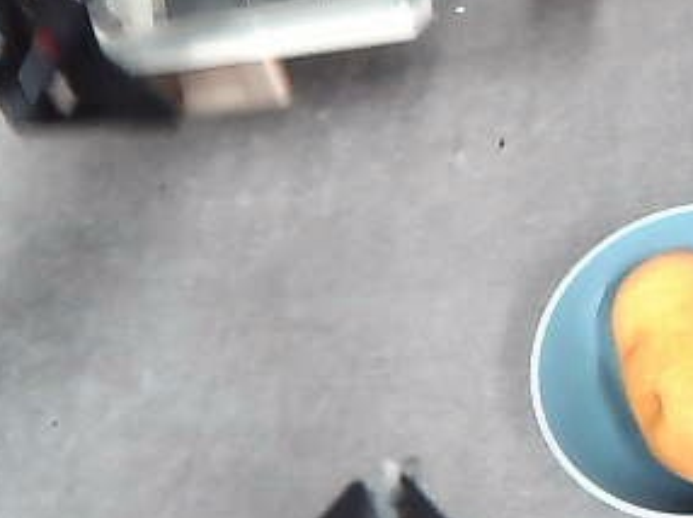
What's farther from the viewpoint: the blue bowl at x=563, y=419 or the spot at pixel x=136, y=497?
The spot at pixel x=136, y=497

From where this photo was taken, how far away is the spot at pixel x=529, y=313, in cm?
48.4 cm

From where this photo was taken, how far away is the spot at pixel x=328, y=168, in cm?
58.3 cm

